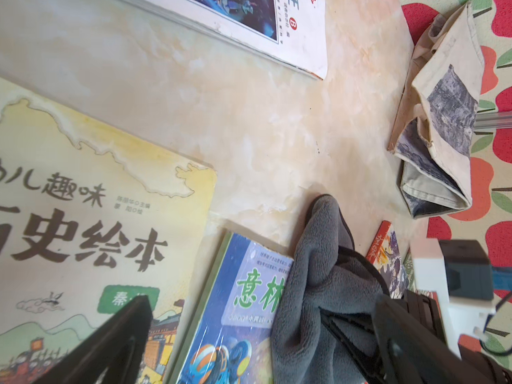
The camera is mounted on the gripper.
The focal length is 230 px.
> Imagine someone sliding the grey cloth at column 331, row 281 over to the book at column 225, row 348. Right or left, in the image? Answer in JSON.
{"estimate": "left"}
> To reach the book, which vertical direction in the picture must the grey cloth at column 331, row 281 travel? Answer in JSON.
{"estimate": "down"}
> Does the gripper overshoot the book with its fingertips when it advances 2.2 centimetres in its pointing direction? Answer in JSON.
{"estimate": false}
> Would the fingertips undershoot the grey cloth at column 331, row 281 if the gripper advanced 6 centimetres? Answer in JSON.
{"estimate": true}
